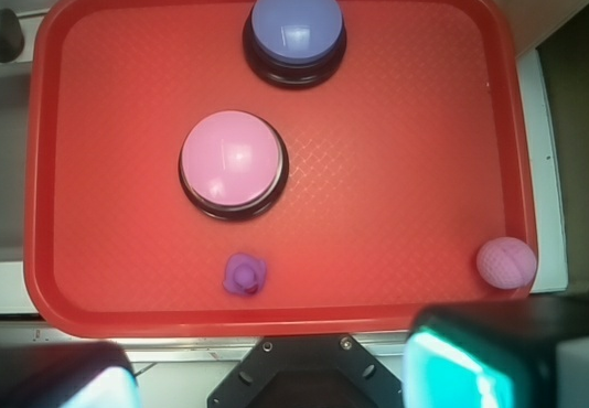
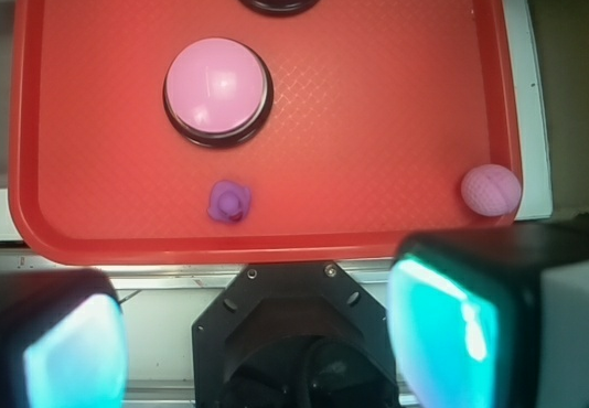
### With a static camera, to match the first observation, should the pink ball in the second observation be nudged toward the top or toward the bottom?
Toward the bottom

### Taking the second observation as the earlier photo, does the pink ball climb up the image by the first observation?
No

